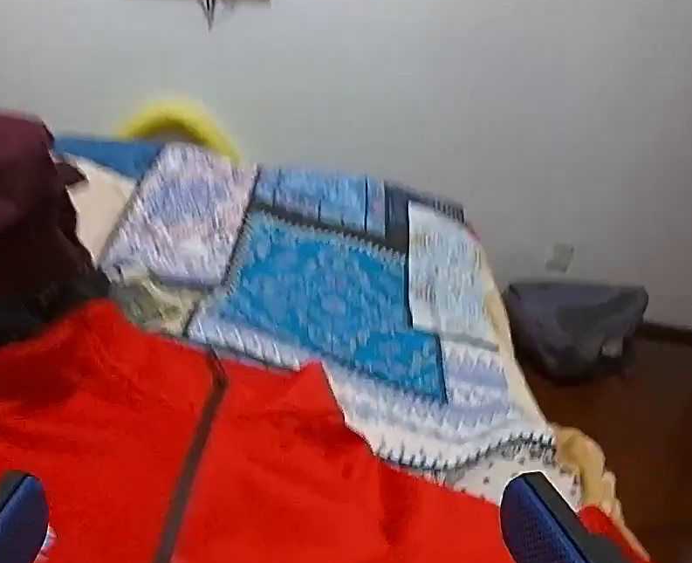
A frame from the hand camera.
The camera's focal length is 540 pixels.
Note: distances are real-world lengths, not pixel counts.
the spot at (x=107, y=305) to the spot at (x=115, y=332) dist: 3 cm
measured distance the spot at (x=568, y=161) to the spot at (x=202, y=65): 112 cm
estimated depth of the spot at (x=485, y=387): 58 cm
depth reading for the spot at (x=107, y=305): 41 cm
